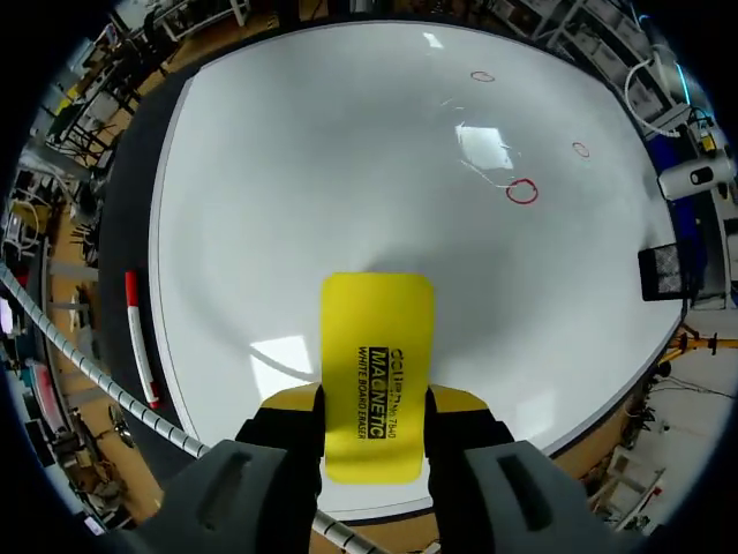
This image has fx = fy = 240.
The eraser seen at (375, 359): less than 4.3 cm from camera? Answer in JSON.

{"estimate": false}

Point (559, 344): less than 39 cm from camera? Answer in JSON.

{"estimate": true}

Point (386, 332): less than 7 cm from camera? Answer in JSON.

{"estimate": false}

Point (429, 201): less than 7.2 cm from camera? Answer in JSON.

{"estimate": false}

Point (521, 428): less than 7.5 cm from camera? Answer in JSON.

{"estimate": false}

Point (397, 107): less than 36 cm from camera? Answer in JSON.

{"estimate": true}

